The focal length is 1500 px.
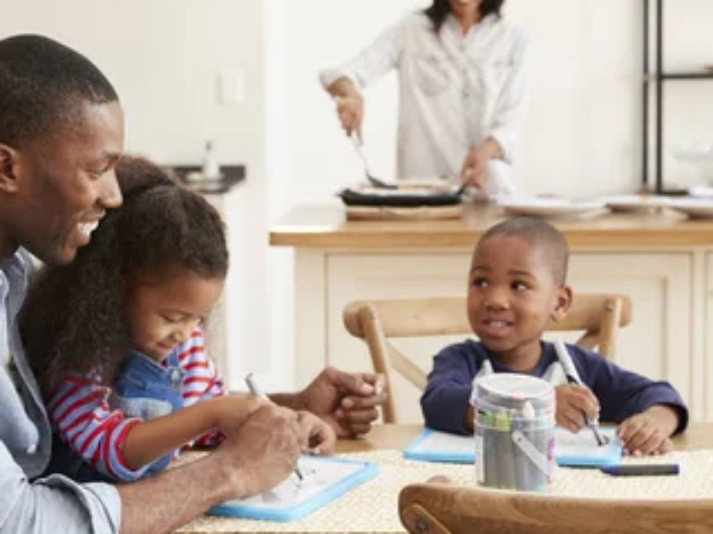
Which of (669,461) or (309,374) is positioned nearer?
(669,461)

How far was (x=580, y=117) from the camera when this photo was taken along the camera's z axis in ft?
19.0

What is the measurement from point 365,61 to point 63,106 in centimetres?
295

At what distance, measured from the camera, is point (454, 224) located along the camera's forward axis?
3.60 metres

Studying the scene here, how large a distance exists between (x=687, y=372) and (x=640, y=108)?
2319 mm

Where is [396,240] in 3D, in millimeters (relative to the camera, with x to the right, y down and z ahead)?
(94, -63, 3511)

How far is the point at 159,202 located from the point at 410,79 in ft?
9.29

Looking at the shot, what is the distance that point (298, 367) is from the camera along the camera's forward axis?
3593 mm

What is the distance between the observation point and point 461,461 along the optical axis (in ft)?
6.07

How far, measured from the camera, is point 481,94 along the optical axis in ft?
14.6

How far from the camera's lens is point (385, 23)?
7095 millimetres

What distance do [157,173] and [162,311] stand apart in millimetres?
194

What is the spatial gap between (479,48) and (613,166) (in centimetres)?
159

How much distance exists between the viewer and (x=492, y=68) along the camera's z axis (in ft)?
14.4

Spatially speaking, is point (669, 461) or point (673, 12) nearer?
point (669, 461)

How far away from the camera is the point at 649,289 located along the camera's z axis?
3.61 meters

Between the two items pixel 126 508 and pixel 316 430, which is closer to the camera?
pixel 126 508

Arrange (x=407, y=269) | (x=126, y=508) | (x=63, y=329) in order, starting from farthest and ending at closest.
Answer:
1. (x=407, y=269)
2. (x=63, y=329)
3. (x=126, y=508)

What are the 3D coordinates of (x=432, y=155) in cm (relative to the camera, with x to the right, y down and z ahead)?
(24, -35, 470)

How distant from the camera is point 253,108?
19.1ft

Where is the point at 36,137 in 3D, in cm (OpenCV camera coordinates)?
(-33, -13, 153)

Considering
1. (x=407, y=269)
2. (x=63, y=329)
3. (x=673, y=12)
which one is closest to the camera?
(x=63, y=329)

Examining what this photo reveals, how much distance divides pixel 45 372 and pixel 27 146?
1.10ft
